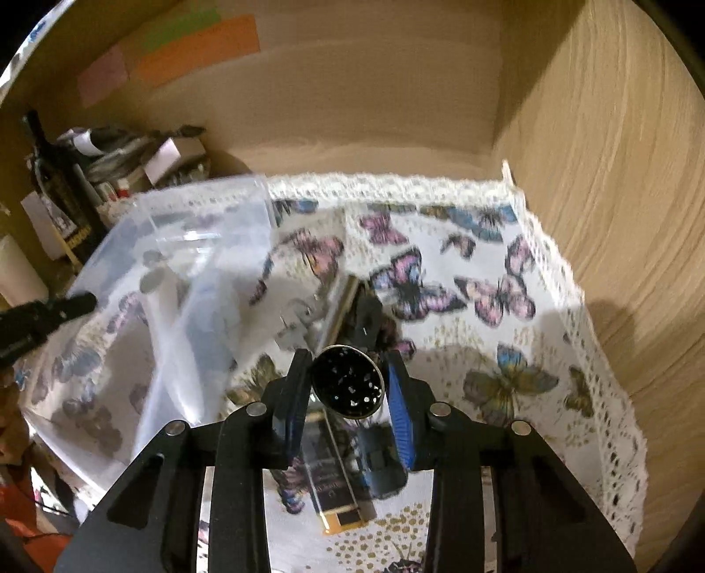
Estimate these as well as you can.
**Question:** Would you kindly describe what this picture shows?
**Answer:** A black gripper holds a small round dark object above a butterfly-patterned cloth with a lace edge, with a clear plastic container and a dark bottle to the left and wood-toned panels around.

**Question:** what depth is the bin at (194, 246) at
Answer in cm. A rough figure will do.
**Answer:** 28 centimeters

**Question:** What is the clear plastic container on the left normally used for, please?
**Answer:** Storing and carrying small items.

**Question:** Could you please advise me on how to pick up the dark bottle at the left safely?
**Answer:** Grip it firmly around the body and keep it upright, as it may be made of glass and could break if dropped.

